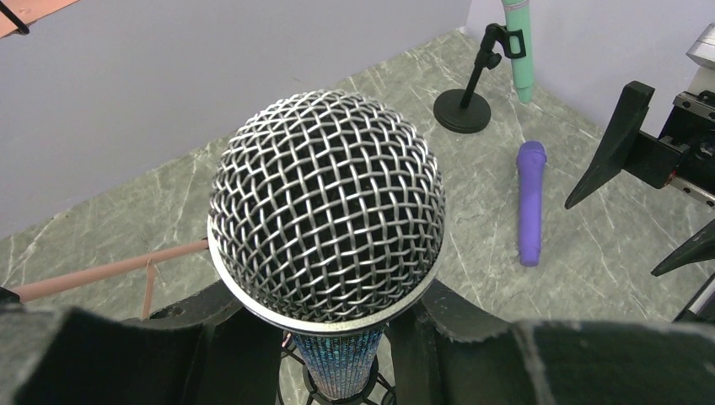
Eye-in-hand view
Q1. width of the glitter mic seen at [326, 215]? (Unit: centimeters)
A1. 5.4

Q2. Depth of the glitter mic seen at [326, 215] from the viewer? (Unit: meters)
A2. 0.072

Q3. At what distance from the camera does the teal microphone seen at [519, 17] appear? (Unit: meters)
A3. 0.545

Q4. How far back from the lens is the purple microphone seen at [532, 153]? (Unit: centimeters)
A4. 63.0

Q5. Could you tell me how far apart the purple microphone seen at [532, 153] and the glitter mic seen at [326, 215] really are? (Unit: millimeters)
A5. 646

